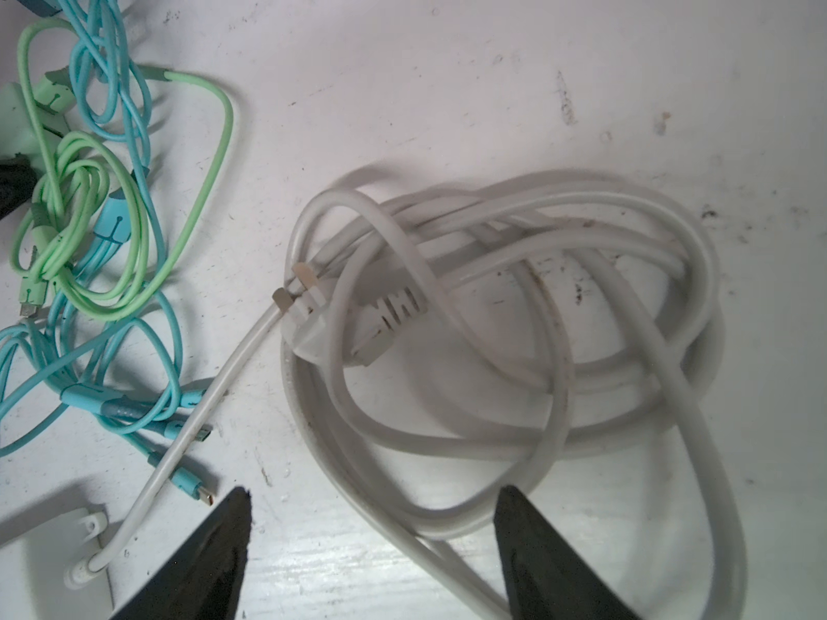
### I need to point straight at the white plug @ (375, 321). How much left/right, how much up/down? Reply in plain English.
Needs 0.1 cm right and 2.5 cm up to point at the white plug @ (375, 321).

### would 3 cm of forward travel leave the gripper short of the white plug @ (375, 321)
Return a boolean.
True

